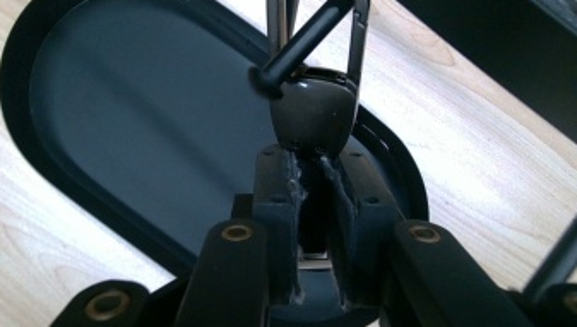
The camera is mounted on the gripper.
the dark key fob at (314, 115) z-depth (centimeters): 9.0
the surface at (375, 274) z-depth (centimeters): 8.1
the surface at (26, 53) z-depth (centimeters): 24.3
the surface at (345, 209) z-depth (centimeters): 8.3
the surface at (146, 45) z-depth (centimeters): 25.6
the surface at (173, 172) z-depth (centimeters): 25.5
